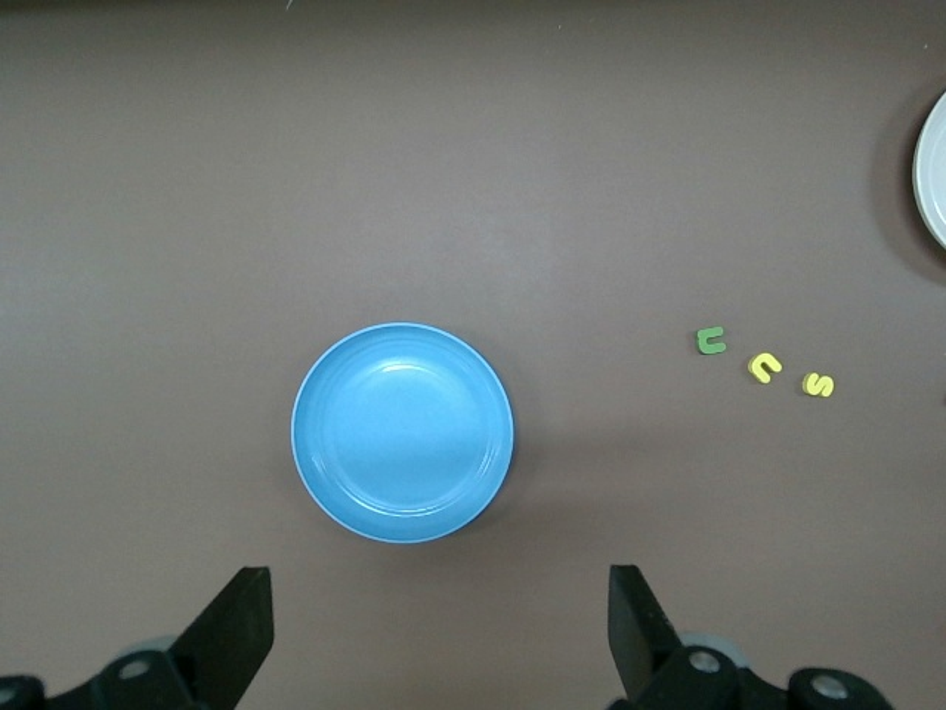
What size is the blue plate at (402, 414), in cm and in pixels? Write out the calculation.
Physical size ≈ 19.7 cm
Opposite edges: (291, 432), (512, 432)
Size in the image = 512 − 291 = 221 px
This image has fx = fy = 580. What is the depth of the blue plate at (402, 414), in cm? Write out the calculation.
Depth = focal length × physical size ÷ size in the image = 580 × 19.7 ÷ 221 = 51.7 cm
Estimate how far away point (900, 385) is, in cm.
52.5
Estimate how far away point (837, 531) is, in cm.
53.2
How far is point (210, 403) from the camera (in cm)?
53.4
